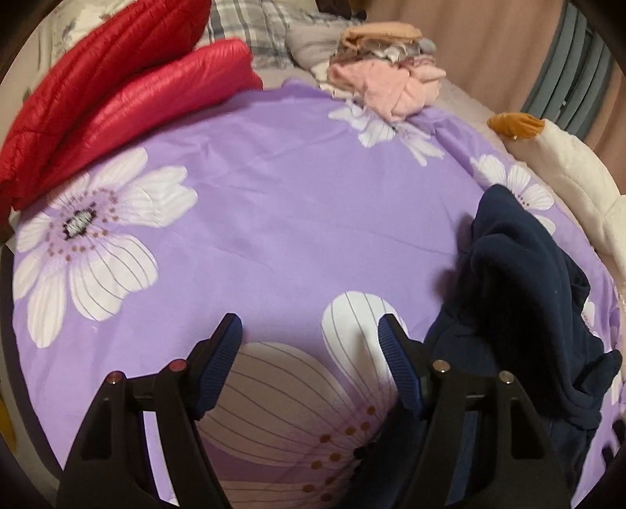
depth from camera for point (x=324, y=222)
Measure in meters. Roughly 0.201 m
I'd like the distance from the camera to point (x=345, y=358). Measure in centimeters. Roughly 13.8 cm
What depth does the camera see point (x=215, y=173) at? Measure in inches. Roughly 8.4 in
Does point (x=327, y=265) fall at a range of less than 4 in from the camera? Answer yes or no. No
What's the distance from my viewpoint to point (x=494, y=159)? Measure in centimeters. Roughly 35.3 cm
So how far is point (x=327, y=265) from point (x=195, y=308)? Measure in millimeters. Roughly 97 mm
